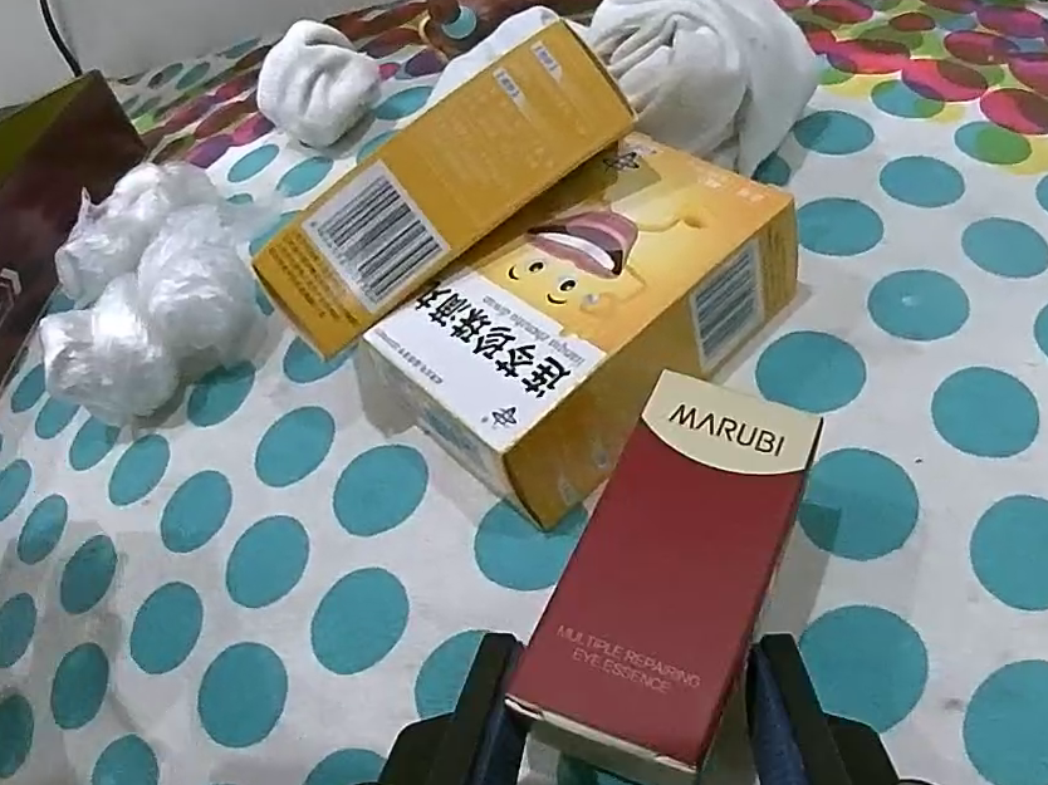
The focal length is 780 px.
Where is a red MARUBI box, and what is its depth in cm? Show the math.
Position in the image: (669, 580)
Edge pixels: (579, 539), (759, 613)
Size in pixels = √((759 - 579)² + (613 - 539)²) = 195 px
Physical size ≈ 2.8 cm
Distance from the camera = focal length · physical size / size in pixels = 780 · 2.8 / 195 = 11.2 cm
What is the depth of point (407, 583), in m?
0.15
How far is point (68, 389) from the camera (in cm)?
17.7
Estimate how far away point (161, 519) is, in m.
0.18
